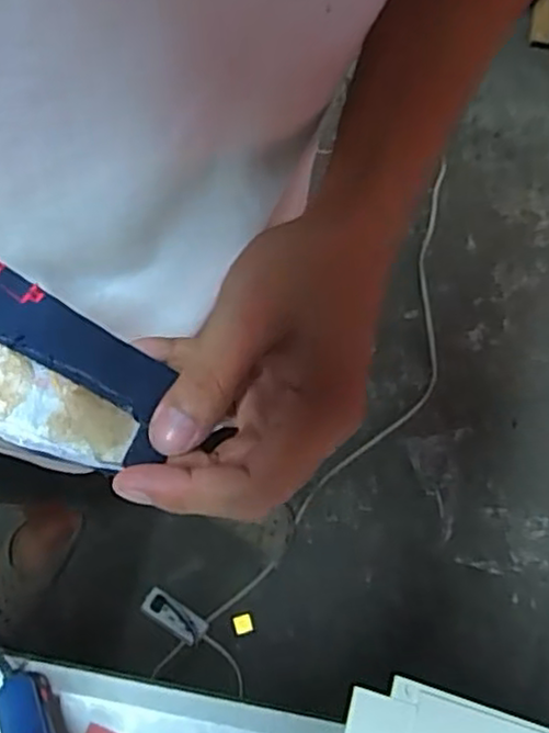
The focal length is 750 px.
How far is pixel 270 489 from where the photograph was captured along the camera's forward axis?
0.823 ft

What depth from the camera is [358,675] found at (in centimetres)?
119.6

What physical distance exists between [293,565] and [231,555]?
0.11 meters

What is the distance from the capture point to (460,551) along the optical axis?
1314 mm

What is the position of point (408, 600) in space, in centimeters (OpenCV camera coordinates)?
(21.4, 38.4, 125.8)

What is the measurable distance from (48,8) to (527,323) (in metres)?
1.38

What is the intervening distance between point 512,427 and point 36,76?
128.1cm

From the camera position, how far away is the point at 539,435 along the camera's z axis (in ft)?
4.59

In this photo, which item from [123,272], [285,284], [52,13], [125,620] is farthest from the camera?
[125,620]

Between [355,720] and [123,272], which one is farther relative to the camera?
[355,720]

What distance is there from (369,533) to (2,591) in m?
0.62

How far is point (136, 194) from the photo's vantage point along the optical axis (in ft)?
0.99

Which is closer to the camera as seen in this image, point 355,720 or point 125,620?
point 355,720

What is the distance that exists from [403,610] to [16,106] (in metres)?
1.15

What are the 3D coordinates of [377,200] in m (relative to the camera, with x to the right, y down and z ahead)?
(0.037, -0.062, 0.285)

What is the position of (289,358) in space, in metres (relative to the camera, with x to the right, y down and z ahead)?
(0.005, -0.003, 0.267)

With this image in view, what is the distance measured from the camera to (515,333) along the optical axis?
1.48 m

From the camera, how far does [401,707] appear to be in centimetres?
55.0

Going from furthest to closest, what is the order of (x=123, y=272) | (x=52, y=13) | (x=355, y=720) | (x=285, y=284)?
(x=355, y=720) > (x=123, y=272) > (x=285, y=284) > (x=52, y=13)

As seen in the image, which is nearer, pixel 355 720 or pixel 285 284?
pixel 285 284

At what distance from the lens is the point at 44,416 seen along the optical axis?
0.26m

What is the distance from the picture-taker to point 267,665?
1.21 metres

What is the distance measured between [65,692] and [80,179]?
1.323 ft
